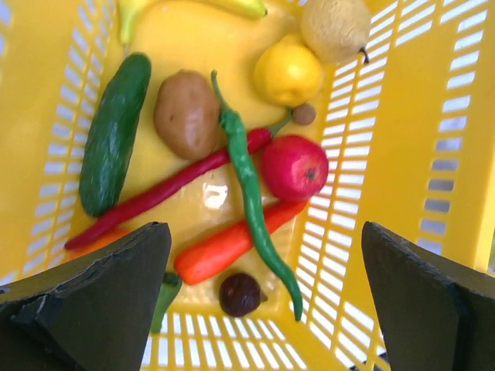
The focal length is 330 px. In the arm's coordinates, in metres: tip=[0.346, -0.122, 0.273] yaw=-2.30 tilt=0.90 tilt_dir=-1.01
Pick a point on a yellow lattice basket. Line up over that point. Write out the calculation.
Yellow lattice basket: pixel (430, 116)
Going straight down, the gripper lands at: (193, 200)
Gap right in the image ≈ 0.174 m
Gap up in the image ≈ 0.076 m
Image right, in the arm's axes = (cos(yaw), sin(yaw)) = (cos(-2.30), sin(-2.30)) = (-0.666, -0.746)
Image up, in the arm's axes = (-sin(yaw), cos(yaw)) = (0.746, -0.666)
Move = gap right × image right + gap up × image up = 0.174 × (-0.666, -0.746) + 0.076 × (0.746, -0.666) = (-0.059, -0.180) m
New position = tip + move = (0.346, -0.122) + (-0.059, -0.180) = (0.287, -0.302) m
Distance to move = √((-0.059)² + (-0.180)²) = 0.189 m
Already lined up (within 0.02 m)? 0.189 ≥ 0.02, so no
